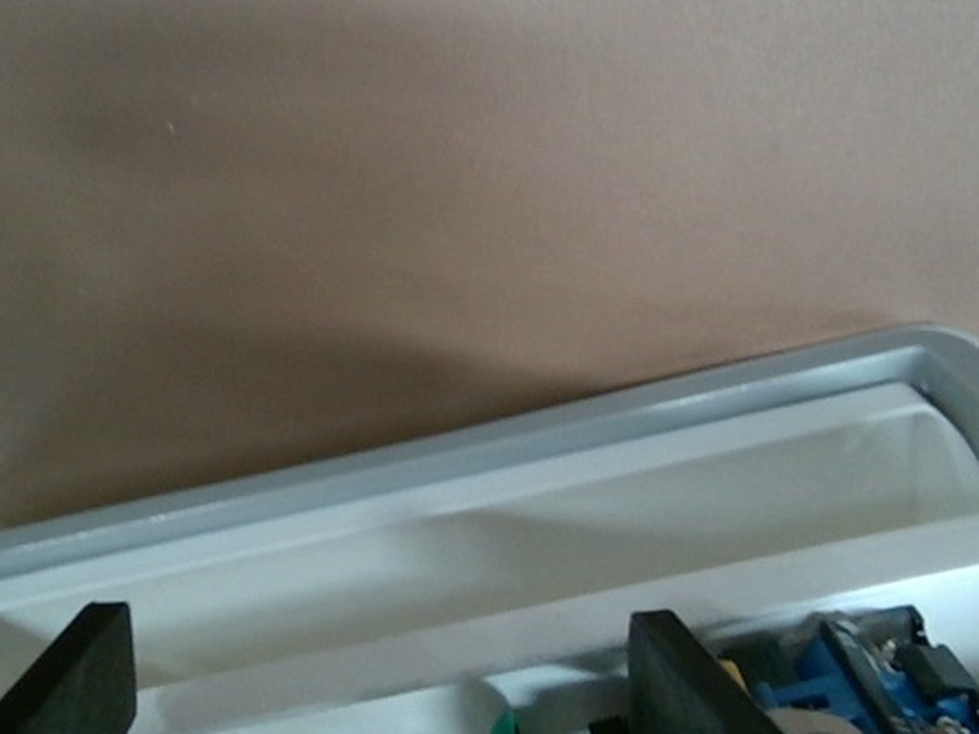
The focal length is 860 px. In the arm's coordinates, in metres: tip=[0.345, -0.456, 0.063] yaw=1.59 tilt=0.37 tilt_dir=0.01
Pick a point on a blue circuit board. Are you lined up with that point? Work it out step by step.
Blue circuit board: at (880, 682)
Going straight down, the gripper lands at: (389, 616)
Gap right in the picture ≈ 0.081 m
Gap up in the picture ≈ 0.010 m, ignoring height (the point only appears below the landing spot because of the viewpoint)
Picture right, in the arm's axes = (cos(yaw), sin(yaw)) = (cos(1.59), sin(1.59)) = (-0.019, 1.000)
Picture up, in the arm's axes = (-sin(yaw), cos(yaw)) = (-1.000, -0.019)
Move = gap right × picture right + gap up × picture up = 0.081 × (-0.019, 1.000) + 0.010 × (-1.000, -0.019) = (-0.012, 0.081) m
Target = tip + move = (0.345, -0.456) + (-0.012, 0.081) = (0.333, -0.375) m
Distance to move = √((-0.012)² + 0.081²) = 0.082 m
Lined up (within 0.02 m)? 0.082 ≥ 0.02, so no
